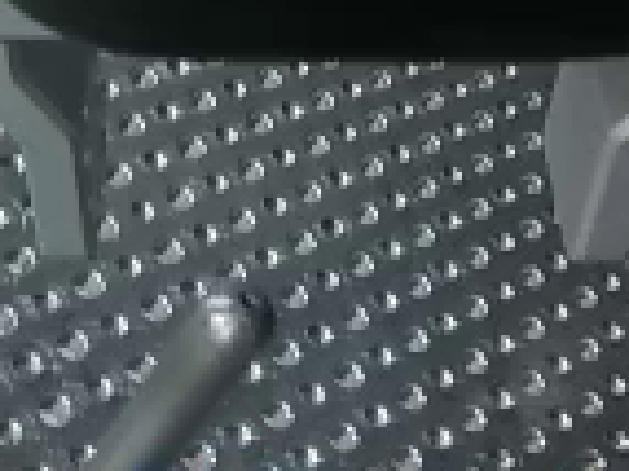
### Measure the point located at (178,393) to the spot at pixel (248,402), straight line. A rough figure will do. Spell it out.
seventeen centimetres

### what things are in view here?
a grey rod, a bumpy dark surface, grey parts at the sides and a black shape along the top.

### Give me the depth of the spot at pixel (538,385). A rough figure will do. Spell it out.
forty-two centimetres

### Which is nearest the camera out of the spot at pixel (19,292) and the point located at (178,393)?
the point located at (178,393)

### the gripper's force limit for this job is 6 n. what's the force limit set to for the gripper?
6 n

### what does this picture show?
it's a close-up of a rounded grey rod in front of a dark surface dotted with shiny bumps.

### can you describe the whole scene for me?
a dark grey surface covered in rows of small shiny bumps fills most of the view. a smooth grey rod with a rounded end comes in from the lower left, and there are grey parts at the left and right edges. a black shape runs across the top, and the image is a bit blurry.

